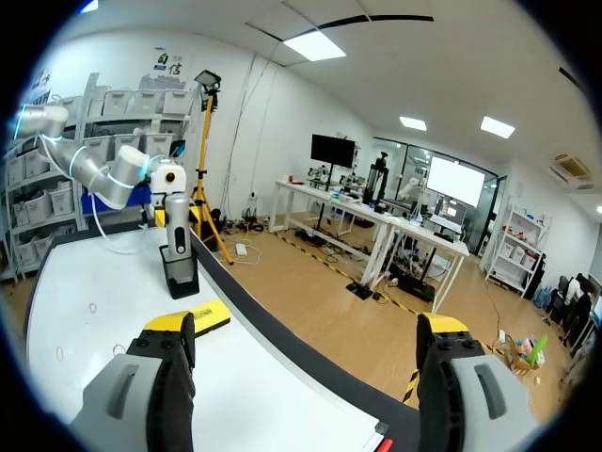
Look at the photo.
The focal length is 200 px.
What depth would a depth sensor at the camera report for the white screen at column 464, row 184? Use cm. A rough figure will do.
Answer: Around 145 cm.
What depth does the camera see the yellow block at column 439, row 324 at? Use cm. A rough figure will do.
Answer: Around 7 cm.
